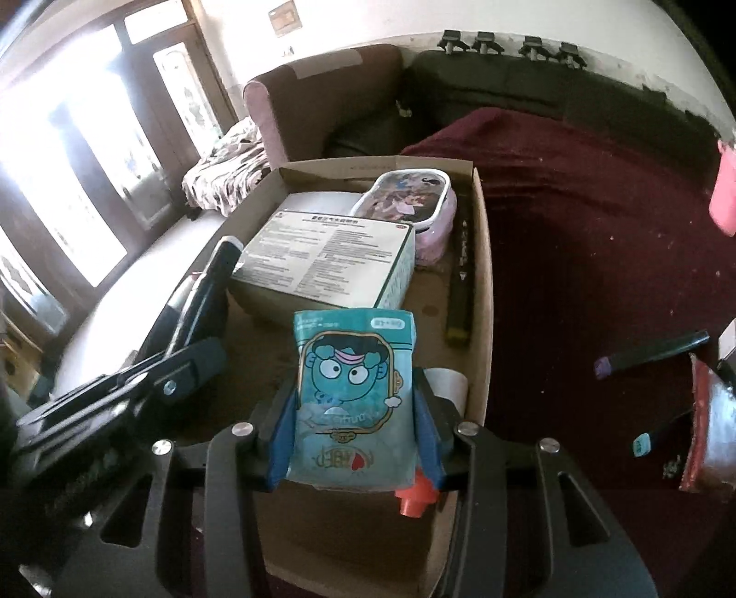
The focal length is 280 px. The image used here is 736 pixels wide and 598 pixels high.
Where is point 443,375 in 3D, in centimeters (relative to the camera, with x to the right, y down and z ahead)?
(3.9, 3.2, 11.7)

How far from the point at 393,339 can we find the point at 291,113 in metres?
1.16

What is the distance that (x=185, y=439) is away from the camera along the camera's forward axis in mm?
139

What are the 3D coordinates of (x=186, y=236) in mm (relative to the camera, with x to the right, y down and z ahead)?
(-1392, -543, 2017)

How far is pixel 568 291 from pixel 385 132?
119.1cm

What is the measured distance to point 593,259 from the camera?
168 millimetres

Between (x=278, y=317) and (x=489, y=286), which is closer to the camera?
(x=489, y=286)

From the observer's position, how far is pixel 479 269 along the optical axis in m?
0.16

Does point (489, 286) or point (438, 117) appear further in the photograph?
point (438, 117)

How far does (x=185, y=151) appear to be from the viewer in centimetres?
211.1

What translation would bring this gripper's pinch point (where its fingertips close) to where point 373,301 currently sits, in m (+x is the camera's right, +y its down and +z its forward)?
(0.008, -0.037, 0.000)

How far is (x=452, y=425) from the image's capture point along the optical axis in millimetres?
78

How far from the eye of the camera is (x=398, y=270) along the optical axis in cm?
14.6

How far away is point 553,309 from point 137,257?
115.94 inches

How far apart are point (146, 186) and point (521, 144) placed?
9.373 feet

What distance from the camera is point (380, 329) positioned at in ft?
0.37

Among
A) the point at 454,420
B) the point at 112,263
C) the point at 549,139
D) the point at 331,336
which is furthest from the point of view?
the point at 112,263

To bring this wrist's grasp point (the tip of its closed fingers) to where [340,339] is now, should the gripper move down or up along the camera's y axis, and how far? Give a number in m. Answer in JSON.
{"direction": "up", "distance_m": 0.022}

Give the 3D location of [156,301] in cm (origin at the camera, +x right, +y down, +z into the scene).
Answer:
(-131.5, 0.2, 155.7)

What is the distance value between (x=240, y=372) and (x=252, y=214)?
15.1 centimetres

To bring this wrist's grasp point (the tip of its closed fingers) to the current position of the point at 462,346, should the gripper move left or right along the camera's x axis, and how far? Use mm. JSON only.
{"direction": "right", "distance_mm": 61}

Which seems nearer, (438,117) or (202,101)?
(438,117)

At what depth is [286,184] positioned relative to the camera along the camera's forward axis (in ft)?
0.90

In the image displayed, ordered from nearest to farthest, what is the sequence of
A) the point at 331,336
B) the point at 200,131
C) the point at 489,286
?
the point at 331,336
the point at 489,286
the point at 200,131

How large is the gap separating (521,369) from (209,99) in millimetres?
3228

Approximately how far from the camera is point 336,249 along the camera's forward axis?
154 millimetres

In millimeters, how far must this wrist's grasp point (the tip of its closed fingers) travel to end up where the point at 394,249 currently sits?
69
